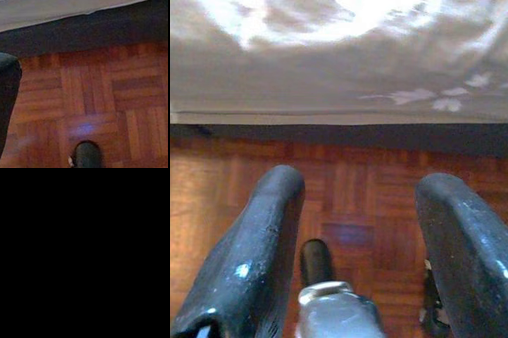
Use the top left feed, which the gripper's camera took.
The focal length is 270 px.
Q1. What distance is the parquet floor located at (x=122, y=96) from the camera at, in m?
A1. 0.674

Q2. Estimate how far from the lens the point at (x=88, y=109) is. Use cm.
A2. 68.1

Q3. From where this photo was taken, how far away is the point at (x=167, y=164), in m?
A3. 0.654

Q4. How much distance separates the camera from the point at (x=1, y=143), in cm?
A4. 8.9

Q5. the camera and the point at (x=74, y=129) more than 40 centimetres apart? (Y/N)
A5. Y

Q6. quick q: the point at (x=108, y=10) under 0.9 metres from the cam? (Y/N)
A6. Y

